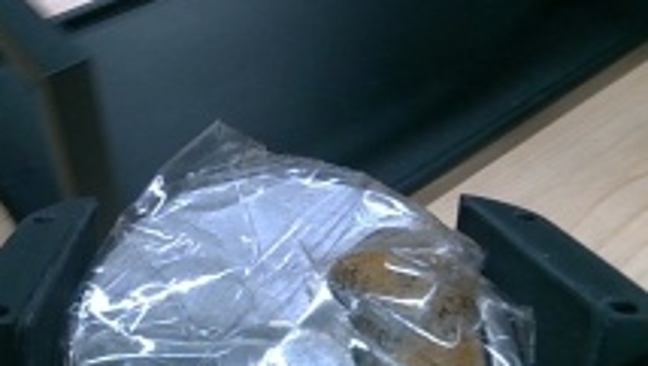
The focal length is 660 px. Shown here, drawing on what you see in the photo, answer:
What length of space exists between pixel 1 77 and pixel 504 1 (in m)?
0.296

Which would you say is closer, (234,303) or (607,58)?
(234,303)

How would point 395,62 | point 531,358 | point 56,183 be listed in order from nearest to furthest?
point 531,358 → point 56,183 → point 395,62

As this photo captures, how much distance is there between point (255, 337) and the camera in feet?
0.241

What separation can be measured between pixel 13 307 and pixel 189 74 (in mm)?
284

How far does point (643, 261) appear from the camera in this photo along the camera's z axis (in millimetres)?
281

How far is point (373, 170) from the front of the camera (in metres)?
0.302

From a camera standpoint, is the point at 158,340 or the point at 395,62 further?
the point at 395,62

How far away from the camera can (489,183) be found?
30.7 cm

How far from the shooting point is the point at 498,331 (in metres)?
0.084

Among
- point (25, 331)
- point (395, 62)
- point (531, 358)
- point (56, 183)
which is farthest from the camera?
point (395, 62)

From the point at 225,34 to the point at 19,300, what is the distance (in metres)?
0.315

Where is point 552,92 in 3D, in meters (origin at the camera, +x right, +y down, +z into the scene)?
(0.111, -0.045, 0.352)

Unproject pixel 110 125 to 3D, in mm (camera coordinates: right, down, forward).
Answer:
(-103, -28, 305)

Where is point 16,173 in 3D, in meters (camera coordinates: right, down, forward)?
(-0.141, -0.004, 0.285)

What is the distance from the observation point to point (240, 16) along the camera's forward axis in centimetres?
38.2

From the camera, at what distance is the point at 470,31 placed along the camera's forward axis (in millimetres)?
394

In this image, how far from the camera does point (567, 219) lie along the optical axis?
293mm

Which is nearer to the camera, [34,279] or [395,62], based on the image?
[34,279]

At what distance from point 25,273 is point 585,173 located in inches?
11.25

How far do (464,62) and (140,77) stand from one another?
6.80 inches

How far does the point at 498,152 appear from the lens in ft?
1.068

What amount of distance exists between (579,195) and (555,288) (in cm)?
23.7
